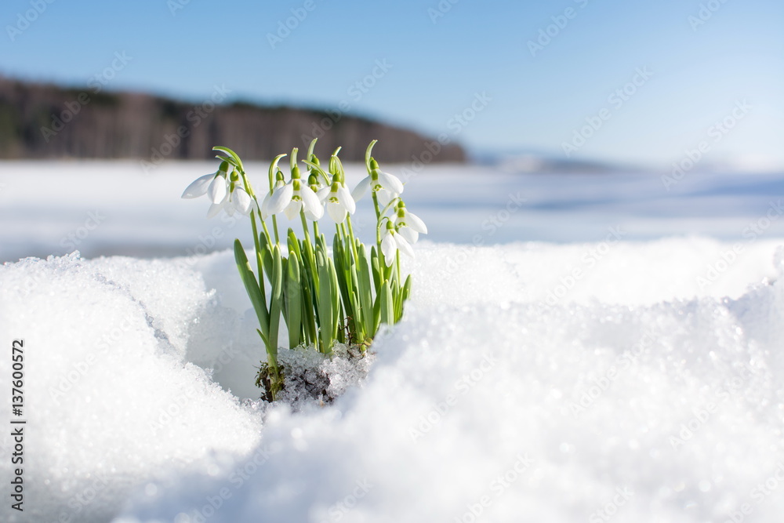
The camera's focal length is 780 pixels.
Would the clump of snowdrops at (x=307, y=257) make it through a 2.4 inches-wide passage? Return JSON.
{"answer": false}
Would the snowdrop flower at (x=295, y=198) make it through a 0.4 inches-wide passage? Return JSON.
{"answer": false}
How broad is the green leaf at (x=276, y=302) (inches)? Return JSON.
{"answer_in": 0.3}
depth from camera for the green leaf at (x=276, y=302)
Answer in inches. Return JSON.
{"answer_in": 16.7}
